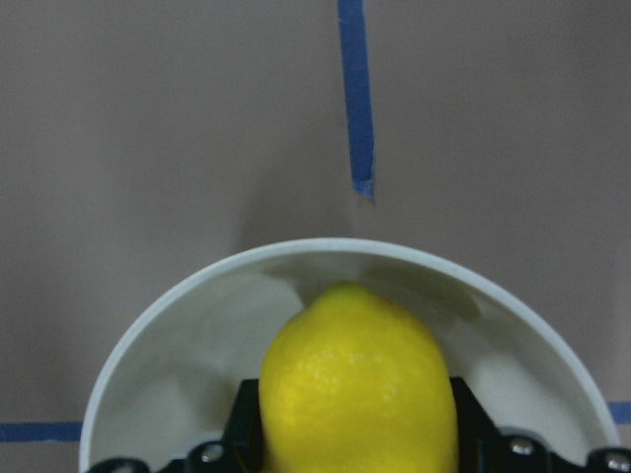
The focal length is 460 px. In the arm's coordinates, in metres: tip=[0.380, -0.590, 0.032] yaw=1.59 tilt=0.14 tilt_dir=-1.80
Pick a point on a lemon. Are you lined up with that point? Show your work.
Lemon: pixel (356, 396)
Going straight down, the gripper lands at: (351, 401)
Error right in the picture ≈ 0.003 m
Error up in the picture ≈ 0.017 m
Picture right, in the arm's axes = (cos(yaw), sin(yaw)) = (cos(1.59), sin(1.59)) = (-0.019, 1.000)
Picture up, in the arm's axes = (-sin(yaw), cos(yaw)) = (-1.000, -0.019)
Move = error right × picture right + error up × picture up = 0.003 × (-0.019, 1.000) + 0.017 × (-1.000, -0.019) = (-0.017, 0.003) m
New position = tip + move = (0.380, -0.590) + (-0.017, 0.003) = (0.363, -0.587) m
Distance to move = √((-0.017)² + 0.003²) = 0.017 m
Lined up (within 0.02 m)? 0.017 < 0.02, so yes
